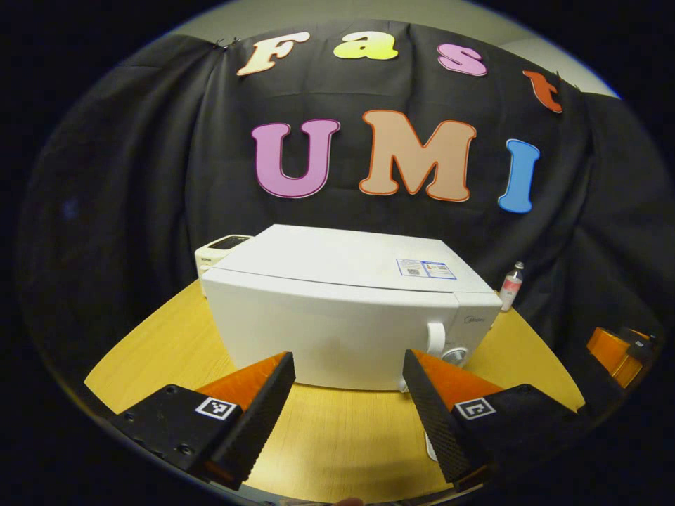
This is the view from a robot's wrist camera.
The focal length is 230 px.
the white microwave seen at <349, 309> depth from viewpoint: 236 mm
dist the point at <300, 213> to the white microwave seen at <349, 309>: 529 mm
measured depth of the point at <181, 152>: 607 mm
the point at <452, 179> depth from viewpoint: 561 mm
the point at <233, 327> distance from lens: 269 mm
